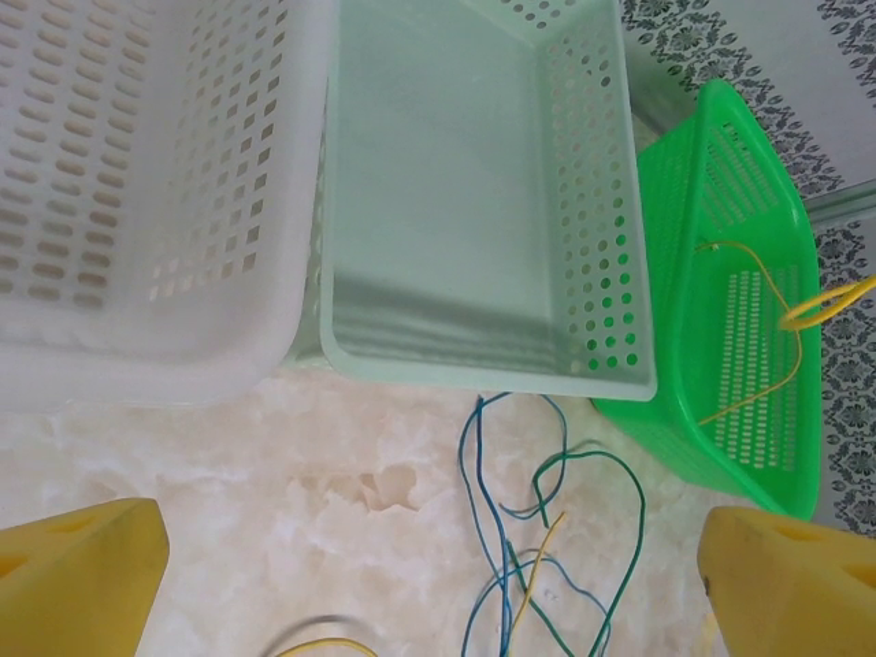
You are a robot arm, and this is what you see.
I can touch the white basket near (x=162, y=119) with my fingertips by moving 13.3 centimeters to the left, 5.1 centimeters up and 21.0 centimeters forward.
Relative to the gripper, the pale mint basket near (x=479, y=249) is on the right.
Counting only the direction the gripper points, the pale mint basket near (x=479, y=249) is ahead of the jaw tips by 31.1 centimeters.
